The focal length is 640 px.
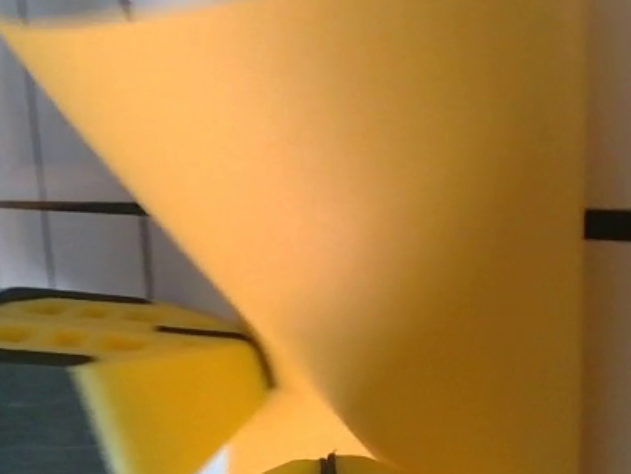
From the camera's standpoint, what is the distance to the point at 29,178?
27.8 centimetres

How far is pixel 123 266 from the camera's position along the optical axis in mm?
206

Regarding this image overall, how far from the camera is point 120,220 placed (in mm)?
203

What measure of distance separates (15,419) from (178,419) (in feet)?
0.100

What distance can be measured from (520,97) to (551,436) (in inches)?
1.83

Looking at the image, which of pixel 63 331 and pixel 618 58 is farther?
pixel 63 331

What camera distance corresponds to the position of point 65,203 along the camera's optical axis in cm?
24.3

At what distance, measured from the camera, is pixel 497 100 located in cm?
8.0

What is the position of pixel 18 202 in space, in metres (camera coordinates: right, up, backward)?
(-0.138, 0.016, -0.297)

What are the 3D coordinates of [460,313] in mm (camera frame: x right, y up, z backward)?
(21, -11, -92)

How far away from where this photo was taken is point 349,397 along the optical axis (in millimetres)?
104

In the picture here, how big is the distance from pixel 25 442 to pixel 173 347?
0.109ft

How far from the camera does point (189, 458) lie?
0.128 m

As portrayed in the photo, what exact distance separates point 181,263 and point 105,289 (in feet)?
0.198

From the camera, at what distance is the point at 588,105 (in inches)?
3.16

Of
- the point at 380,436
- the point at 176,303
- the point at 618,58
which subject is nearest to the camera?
the point at 618,58
